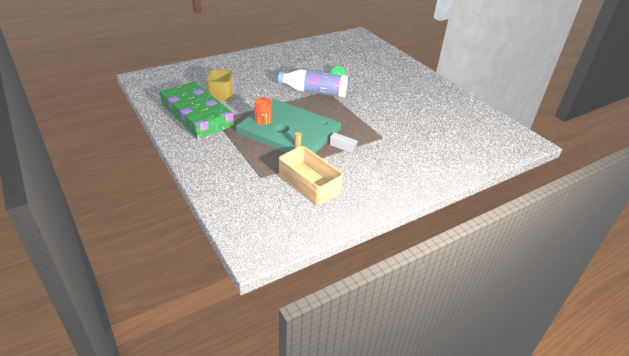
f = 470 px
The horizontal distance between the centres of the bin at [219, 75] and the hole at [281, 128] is 10 inches.
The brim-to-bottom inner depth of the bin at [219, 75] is 2 inches.
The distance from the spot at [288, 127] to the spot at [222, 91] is 9 inches.
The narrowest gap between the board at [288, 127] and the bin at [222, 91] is 4 inches.
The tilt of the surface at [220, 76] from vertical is 0 deg.
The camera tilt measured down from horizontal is 39 deg.
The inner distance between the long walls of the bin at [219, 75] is 2 inches.
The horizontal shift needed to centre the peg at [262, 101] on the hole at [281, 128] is 2 inches.
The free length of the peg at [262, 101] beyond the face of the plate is 2 inches.
